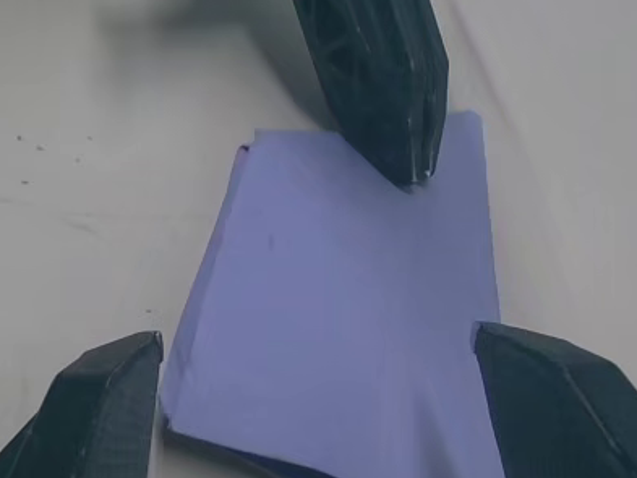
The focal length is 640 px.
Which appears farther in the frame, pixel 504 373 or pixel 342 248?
pixel 342 248

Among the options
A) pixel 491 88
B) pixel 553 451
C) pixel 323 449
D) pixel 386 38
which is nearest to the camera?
pixel 553 451

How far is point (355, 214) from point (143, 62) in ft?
0.230

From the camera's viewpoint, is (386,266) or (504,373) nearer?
(504,373)

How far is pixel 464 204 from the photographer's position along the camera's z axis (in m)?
0.174

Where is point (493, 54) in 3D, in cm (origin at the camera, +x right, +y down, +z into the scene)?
(6.6, -6.9, 25.0)

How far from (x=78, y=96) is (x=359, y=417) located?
0.100 m

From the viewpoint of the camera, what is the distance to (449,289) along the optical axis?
15.1 cm

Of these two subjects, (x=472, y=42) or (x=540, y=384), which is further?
(x=472, y=42)

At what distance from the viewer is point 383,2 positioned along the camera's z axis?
0.517 feet

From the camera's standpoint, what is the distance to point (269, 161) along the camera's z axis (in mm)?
155

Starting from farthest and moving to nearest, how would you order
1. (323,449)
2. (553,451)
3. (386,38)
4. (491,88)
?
1. (491,88)
2. (386,38)
3. (323,449)
4. (553,451)

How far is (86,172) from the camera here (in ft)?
0.451

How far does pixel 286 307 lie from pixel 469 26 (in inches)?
6.80

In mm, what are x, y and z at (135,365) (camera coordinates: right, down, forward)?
(-25, 18, 86)

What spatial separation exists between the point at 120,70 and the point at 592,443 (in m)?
0.140

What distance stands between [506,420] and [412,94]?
8.7cm

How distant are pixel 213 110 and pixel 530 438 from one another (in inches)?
4.54

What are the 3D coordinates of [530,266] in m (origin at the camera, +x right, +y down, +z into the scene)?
(0.057, 0.008, 0.175)

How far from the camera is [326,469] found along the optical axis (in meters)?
0.105

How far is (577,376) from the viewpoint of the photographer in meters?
0.077

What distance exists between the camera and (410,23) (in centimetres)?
16.0

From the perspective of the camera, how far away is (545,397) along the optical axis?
0.080m
